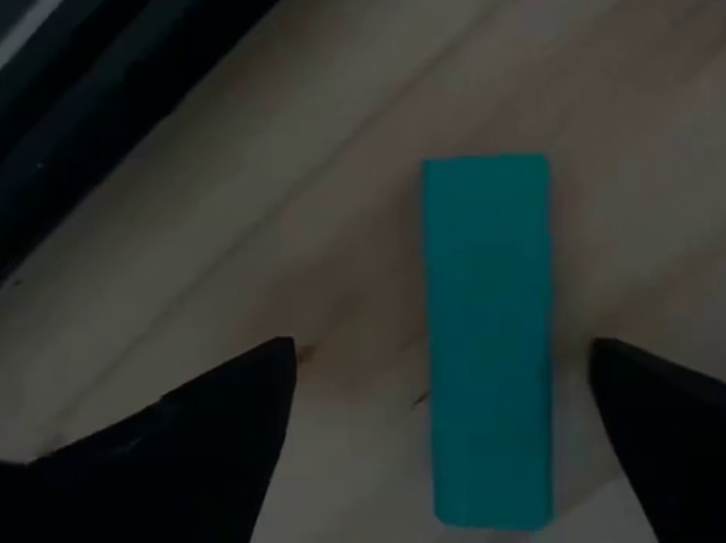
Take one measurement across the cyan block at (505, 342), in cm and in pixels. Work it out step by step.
Actual size: about 2.4 cm
Endpoints: (430, 344), (550, 341)
Size in the image = sqrt((550 - 430)^2 + (344 - 341)^2) = 120 px
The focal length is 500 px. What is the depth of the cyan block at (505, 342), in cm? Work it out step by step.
Distance from the camera = focal length * actual size / size in the image = 500 * 2.4 / 120 = 10.0 cm
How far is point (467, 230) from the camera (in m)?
0.099
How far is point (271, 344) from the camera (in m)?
0.098
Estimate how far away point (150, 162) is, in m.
0.121
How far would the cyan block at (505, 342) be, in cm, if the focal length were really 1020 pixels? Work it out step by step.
Distance from the camera = focal length * actual size / size in the image = 1020 * 2.4 / 120 = 20.4 cm
